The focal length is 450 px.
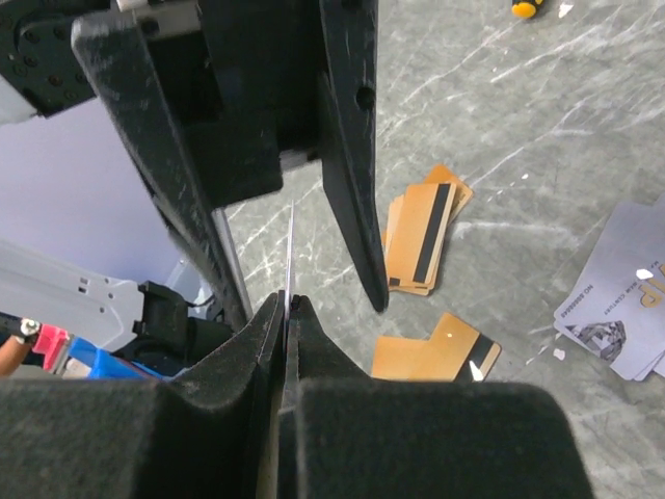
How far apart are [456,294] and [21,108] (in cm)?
30.7

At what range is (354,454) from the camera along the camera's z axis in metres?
0.030

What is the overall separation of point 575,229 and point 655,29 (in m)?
0.136

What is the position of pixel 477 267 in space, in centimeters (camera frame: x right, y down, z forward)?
(10.7, 1.4, 34.2)

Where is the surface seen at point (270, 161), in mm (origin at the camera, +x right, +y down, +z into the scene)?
(-28, -39, 198)

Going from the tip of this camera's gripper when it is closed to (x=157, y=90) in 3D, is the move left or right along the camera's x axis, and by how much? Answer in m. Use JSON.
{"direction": "left", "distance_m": 0.043}

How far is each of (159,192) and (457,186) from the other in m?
0.277

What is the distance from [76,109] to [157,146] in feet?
1.844

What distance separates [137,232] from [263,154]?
0.640 meters

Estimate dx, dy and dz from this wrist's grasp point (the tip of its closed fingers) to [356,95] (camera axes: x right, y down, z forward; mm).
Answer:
(23, -74, 17)

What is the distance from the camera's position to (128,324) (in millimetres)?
446

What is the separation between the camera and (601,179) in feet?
0.962

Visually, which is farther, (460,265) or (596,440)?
(460,265)

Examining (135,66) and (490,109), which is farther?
(490,109)

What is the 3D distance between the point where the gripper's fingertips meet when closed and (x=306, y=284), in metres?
0.355

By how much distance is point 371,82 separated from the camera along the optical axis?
6.48 inches

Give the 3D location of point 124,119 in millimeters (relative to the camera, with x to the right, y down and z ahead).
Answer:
(-69, -43, 144)

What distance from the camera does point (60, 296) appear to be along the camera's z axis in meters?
0.403

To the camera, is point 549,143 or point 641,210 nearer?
point 641,210

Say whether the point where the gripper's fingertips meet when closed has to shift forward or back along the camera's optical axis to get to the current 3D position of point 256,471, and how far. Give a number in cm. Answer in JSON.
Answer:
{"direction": "back", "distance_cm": 8.7}

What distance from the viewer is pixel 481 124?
1.248 feet

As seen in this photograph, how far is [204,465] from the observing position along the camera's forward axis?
46 mm

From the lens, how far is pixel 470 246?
1.155 ft

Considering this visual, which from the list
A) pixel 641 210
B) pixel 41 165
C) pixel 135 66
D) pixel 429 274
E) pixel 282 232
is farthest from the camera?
pixel 41 165

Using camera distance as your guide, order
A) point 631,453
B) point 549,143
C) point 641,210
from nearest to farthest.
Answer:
point 631,453, point 641,210, point 549,143

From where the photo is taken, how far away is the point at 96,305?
1.399 ft

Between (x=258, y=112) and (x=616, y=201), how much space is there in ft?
0.749
